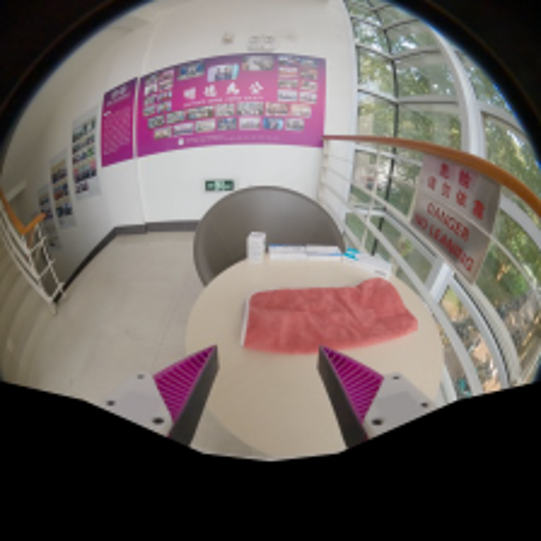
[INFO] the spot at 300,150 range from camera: 201 cm
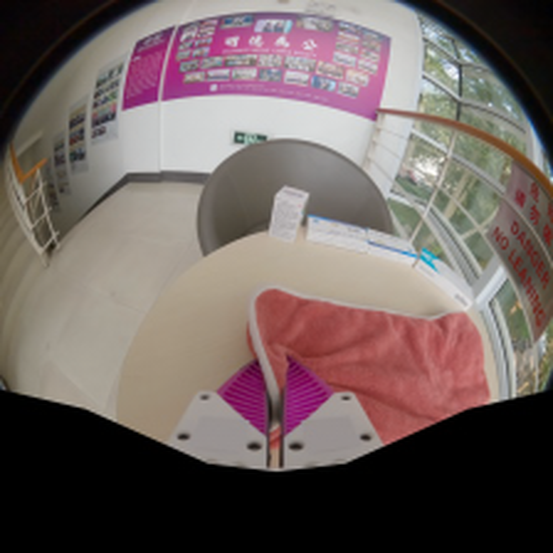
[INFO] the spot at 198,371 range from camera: 18 cm
